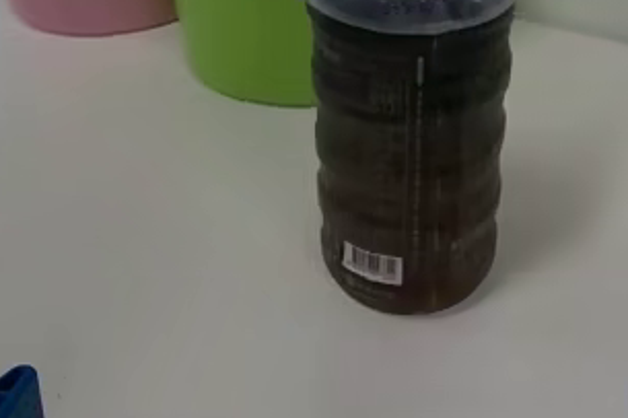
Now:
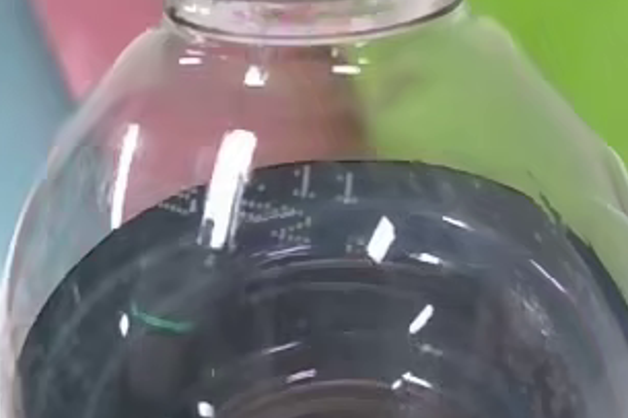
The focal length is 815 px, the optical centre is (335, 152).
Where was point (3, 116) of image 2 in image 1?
out of view
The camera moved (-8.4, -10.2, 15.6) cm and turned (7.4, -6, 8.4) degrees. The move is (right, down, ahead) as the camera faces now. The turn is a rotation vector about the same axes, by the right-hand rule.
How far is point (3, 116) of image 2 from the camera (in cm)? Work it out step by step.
Match in image 1: out of view, so can't triangulate
Depth ≈ 41.7 cm
